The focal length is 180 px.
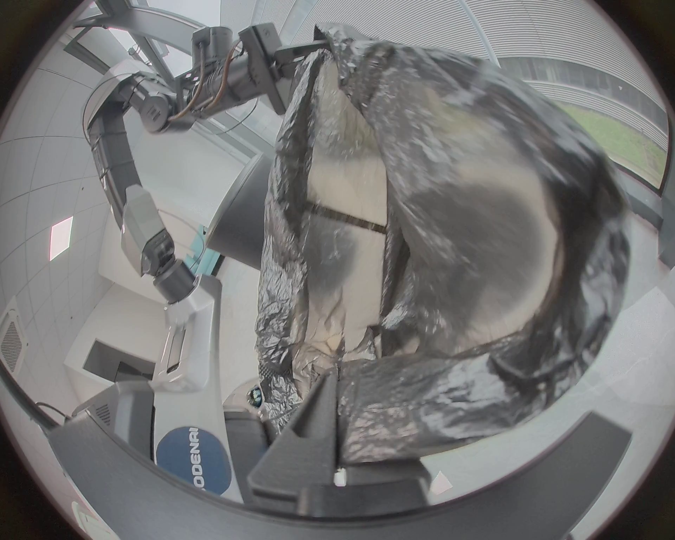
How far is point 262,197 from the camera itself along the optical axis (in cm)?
40.7

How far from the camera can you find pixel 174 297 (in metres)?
0.294

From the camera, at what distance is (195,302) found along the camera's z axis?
0.308 m
